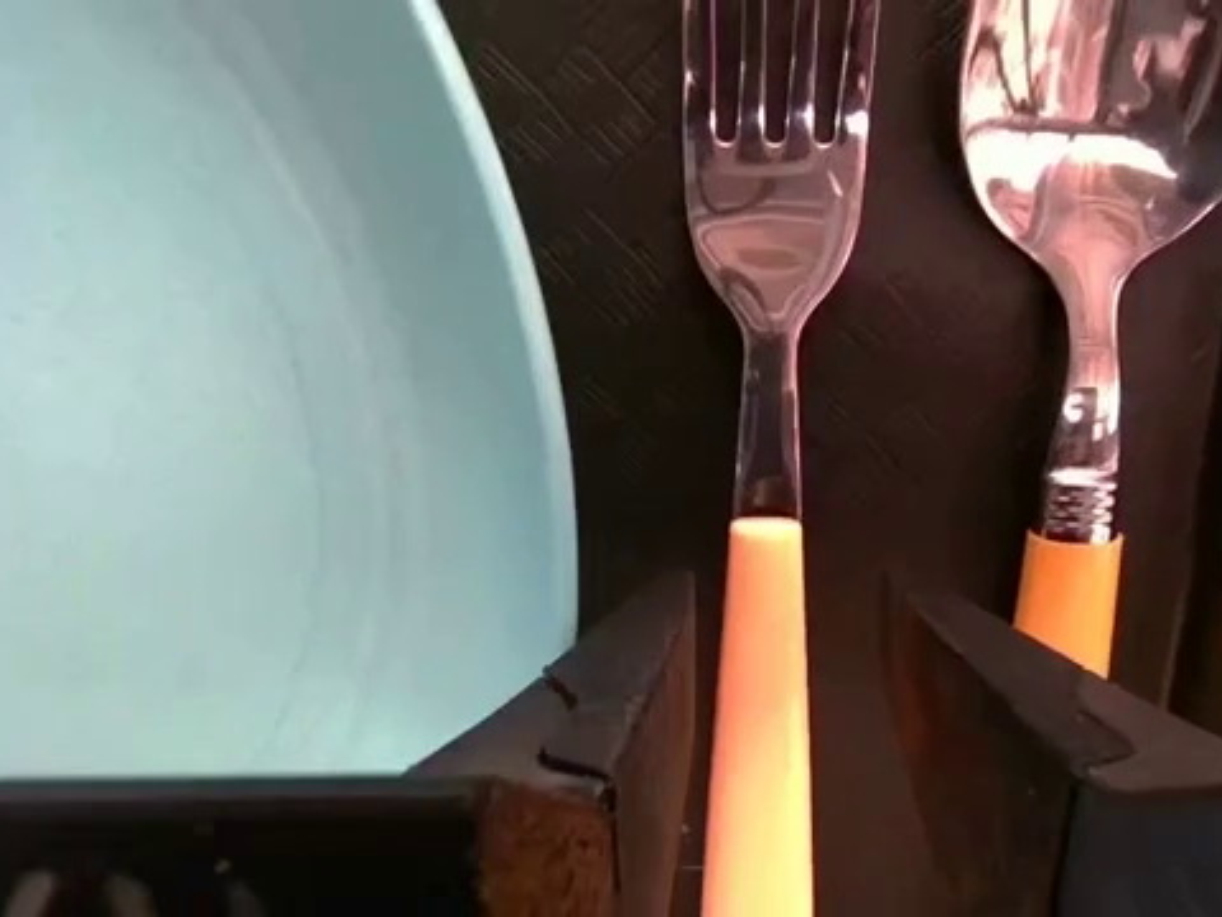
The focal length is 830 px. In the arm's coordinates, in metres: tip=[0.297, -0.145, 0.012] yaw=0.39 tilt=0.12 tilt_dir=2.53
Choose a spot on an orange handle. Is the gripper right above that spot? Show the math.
Orange handle: pixel (757, 854)
Going straight down, the gripper lands at: (799, 600)
Gap right in the image ≈ -0.005 m
Gap up in the image ≈ -0.029 m
Image right, in the arm's axes = (cos(yaw), sin(yaw)) = (cos(0.39), sin(0.39)) = (0.925, 0.380)
Image up, in the arm's axes = (-sin(yaw), cos(yaw)) = (-0.380, 0.925)
Move = gap right * image right + gap up * image up = -0.005 * (0.925, 0.380) + (-0.029) * (-0.380, 0.925) = (0.006, -0.029) m
New position = tip + move = (0.297, -0.145) + (0.006, -0.029) = (0.303, -0.174) m
Length of the move = sqrt(0.006^2 + (-0.029)^2) = 0.030 m
Lined up (within 0.02 m)? 0.030 >= 0.02, so no
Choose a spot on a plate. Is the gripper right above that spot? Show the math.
Plate: pixel (230, 469)
Going straight down, the gripper lands at: (799, 600)
Gap right in the image ≈ -0.086 m
Gap up in the image ≈ 0.013 m
Image right, in the arm's axes = (cos(yaw), sin(yaw)) = (cos(0.39), sin(0.39)) = (0.925, 0.380)
Image up, in the arm's axes = (-sin(yaw), cos(yaw)) = (-0.380, 0.925)
Move = gap right * image right + gap up * image up = -0.086 * (0.925, 0.380) + 0.013 * (-0.380, 0.925) = (-0.084, -0.021) m
New position = tip + move = (0.297, -0.145) + (-0.084, -0.021) = (0.213, -0.166) m
Length of the move = sqrt((-0.084)^2 + (-0.021)^2) = 0.087 m
Lined up (within 0.02 m)? 0.087 >= 0.02, so no
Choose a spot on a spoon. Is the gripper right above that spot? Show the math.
Spoon: pixel (1123, 100)
Going straight down, the gripper lands at: (799, 600)
Gap right in the image ≈ 0.040 m
Gap up in the image ≈ 0.063 m
Image right, in the arm's axes = (cos(yaw), sin(yaw)) = (cos(0.39), sin(0.39)) = (0.925, 0.380)
Image up, in the arm's axes = (-sin(yaw), cos(yaw)) = (-0.380, 0.925)
Move = gap right * image right + gap up * image up = 0.040 * (0.925, 0.380) + 0.063 * (-0.380, 0.925) = (0.013, 0.073) m
New position = tip + move = (0.297, -0.145) + (0.013, 0.073) = (0.310, -0.072) m
Length of the move = sqrt(0.013^2 + 0.073^2) = 0.074 m
Lined up (within 0.02 m)? 0.074 >= 0.02, so no
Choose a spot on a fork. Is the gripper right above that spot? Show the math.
Fork: pixel (772, 177)
Going straight down, the gripper lands at: (799, 600)
Gap right in the image ≈ -0.005 m
Gap up in the image ≈ 0.054 m
Image right, in the arm's axes = (cos(yaw), sin(yaw)) = (cos(0.39), sin(0.39)) = (0.925, 0.380)
Image up, in the arm's axes = (-sin(yaw), cos(yaw)) = (-0.380, 0.925)
Move = gap right * image right + gap up * image up = -0.005 * (0.925, 0.380) + 0.054 * (-0.380, 0.925) = (-0.025, 0.048) m
New position = tip + move = (0.297, -0.145) + (-0.025, 0.048) = (0.272, -0.097) m
Length of the move = sqrt((-0.025)^2 + 0.048^2) = 0.054 m
Lined up (within 0.02 m)? 0.054 >= 0.02, so no
